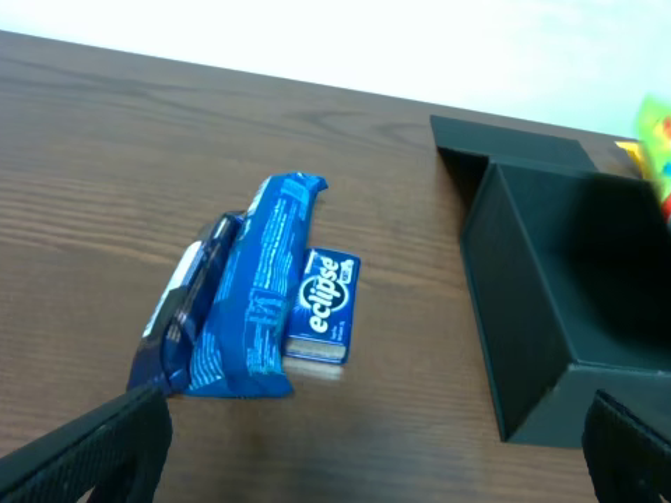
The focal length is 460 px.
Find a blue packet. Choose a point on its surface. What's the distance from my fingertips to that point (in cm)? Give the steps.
Where the fingertips would meet: at (368, 412), depth ≈ 9.5 cm
Blue packet: at (319, 329), depth ≈ 26.8 cm
Forward = object depth − fingertip depth = 26.8 − 9.5 = 17.3 cm
Right of the fingertips ≈ -3.1 cm
Down from the fingertips ≈ 1.2 cm
Distance = √(forward² + right² + down²) = √(17.3² + (-3.1)² + 1.2²) = 17.6 cm
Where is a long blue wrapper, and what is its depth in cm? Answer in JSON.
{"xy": [235, 363], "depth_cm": 23.3}
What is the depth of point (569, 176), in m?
0.349
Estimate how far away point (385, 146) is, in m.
0.496
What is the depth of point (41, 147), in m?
0.385
